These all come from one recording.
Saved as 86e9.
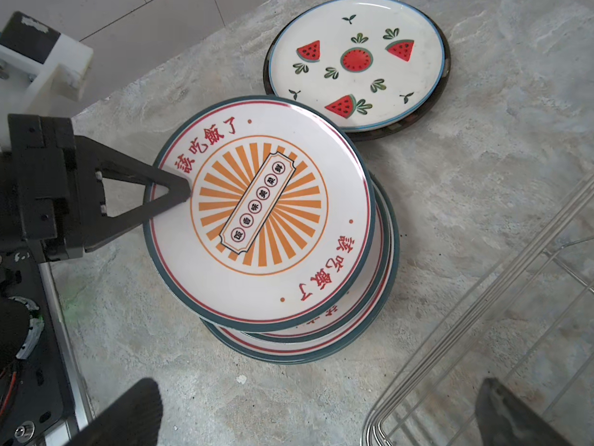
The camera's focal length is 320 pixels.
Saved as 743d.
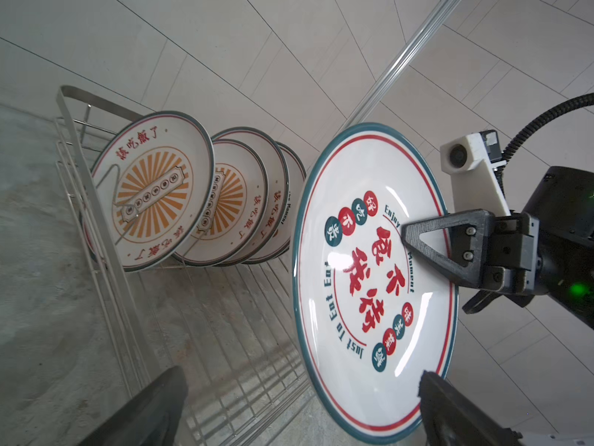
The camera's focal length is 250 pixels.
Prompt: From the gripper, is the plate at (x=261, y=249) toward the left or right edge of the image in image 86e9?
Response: left

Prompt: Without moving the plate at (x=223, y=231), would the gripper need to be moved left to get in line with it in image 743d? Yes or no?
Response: yes

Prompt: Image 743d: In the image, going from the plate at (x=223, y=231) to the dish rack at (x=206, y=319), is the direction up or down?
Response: down

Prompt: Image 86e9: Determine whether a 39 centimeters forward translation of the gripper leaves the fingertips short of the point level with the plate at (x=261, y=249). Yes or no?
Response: no

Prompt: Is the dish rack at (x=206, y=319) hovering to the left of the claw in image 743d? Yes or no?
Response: yes

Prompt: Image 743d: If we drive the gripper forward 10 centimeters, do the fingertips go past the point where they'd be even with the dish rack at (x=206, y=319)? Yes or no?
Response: no

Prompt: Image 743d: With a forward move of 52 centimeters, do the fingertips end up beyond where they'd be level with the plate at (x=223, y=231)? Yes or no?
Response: yes

